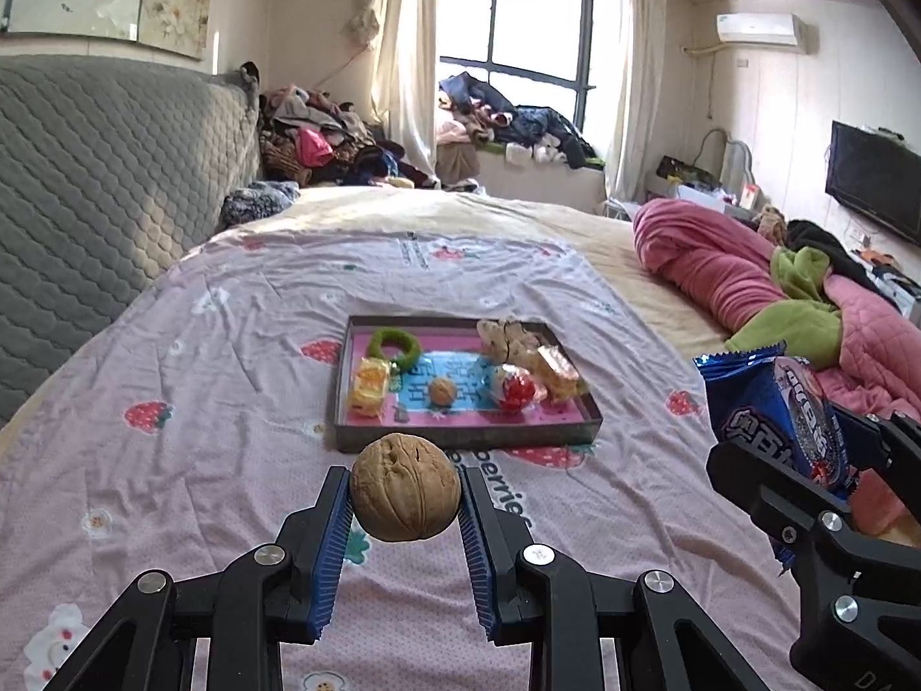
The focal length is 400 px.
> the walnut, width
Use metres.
My estimate is 0.031 m.
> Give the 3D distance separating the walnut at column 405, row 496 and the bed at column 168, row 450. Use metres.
Roughly 0.373 m.
